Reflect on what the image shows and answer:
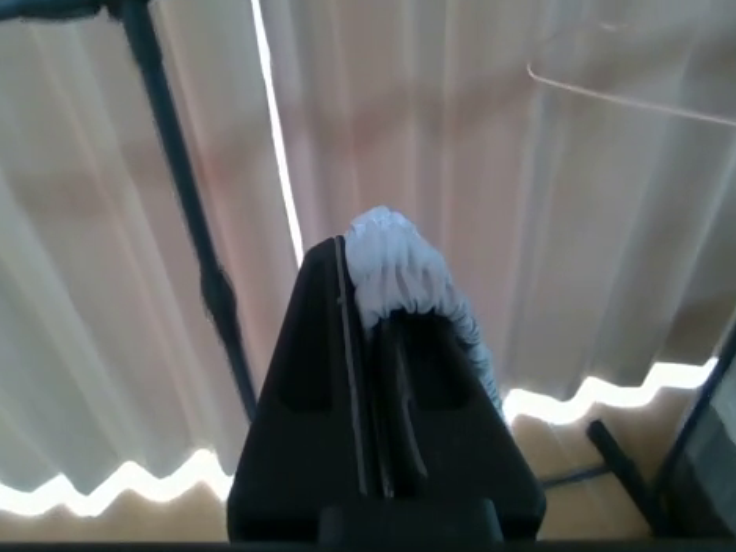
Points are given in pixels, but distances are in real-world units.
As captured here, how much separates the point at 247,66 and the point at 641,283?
0.863m

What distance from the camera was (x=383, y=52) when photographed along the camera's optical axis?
67.7cm

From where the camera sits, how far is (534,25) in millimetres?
703

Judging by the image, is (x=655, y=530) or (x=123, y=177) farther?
(x=655, y=530)

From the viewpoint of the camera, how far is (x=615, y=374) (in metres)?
1.270

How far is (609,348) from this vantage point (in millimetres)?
1193

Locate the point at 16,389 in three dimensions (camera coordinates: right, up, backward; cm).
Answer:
(-68.8, -22.3, -93.3)

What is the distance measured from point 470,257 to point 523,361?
343mm

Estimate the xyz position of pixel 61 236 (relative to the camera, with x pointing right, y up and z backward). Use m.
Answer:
(-0.472, 0.062, -0.745)

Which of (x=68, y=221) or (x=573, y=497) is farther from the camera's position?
(x=573, y=497)

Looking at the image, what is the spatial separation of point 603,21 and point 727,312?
0.790m

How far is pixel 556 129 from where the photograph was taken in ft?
2.654

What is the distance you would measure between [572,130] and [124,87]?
652 mm

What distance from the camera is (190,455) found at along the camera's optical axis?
1219 millimetres

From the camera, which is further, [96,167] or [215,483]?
[215,483]

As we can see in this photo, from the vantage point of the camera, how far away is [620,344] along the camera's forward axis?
1194 millimetres

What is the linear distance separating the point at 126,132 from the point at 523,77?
0.559 m

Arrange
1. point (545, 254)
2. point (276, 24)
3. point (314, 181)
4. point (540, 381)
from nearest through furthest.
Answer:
point (276, 24) < point (314, 181) < point (545, 254) < point (540, 381)

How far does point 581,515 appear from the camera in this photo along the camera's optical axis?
1100 mm

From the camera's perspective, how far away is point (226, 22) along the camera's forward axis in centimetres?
61.6

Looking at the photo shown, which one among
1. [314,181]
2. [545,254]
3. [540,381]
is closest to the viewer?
[314,181]

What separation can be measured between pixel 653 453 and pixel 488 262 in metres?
0.629

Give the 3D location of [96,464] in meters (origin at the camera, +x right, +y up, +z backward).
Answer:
(-0.643, -0.449, -1.149)
